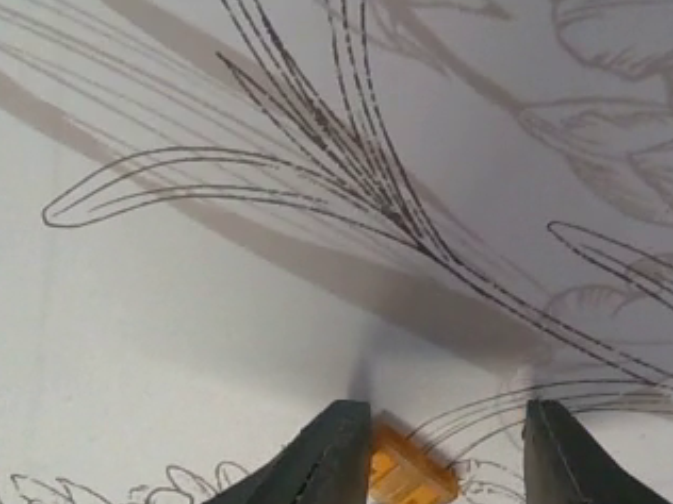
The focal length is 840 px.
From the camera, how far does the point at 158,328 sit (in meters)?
0.150

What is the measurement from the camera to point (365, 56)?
128mm

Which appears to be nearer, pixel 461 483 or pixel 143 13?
pixel 143 13

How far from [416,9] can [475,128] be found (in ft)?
0.064

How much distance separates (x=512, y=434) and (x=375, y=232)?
1.79 inches

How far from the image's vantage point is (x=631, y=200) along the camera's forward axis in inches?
5.10

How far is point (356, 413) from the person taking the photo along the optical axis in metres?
0.130

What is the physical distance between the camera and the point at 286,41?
0.423 feet

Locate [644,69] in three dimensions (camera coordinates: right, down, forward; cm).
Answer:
(4.6, -2.7, 12.2)

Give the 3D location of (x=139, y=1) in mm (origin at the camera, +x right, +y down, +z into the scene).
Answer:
(-28, -36, 130)

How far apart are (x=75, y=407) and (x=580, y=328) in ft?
0.303

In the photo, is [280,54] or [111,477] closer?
[280,54]

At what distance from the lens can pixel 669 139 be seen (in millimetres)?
125

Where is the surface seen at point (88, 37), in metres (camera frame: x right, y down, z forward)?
(-0.036, -0.032, 0.133)

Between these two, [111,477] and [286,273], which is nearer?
[286,273]

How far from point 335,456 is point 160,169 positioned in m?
0.056

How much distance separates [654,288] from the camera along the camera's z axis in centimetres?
13.4

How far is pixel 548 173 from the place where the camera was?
0.427ft

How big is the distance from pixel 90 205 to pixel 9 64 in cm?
2.4

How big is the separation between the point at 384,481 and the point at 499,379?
3.0 centimetres

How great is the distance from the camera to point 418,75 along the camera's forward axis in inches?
5.03
